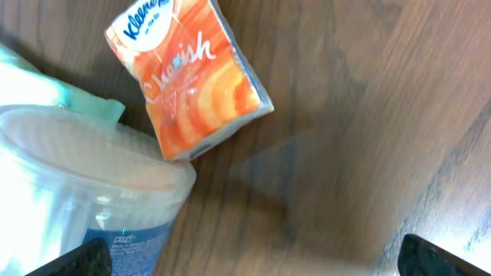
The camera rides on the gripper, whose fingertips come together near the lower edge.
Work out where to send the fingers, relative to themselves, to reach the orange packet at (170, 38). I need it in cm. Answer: left by 3.5, up by 6.7, forward by 6.2
